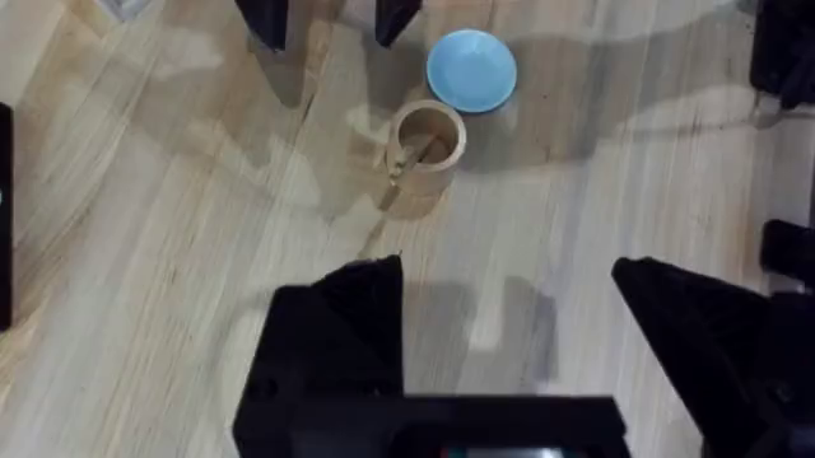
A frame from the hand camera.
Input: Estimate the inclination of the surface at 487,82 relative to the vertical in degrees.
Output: 83 deg.
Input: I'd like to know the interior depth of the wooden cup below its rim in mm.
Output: 51mm.
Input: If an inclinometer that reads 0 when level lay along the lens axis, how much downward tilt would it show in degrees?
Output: 76 deg.
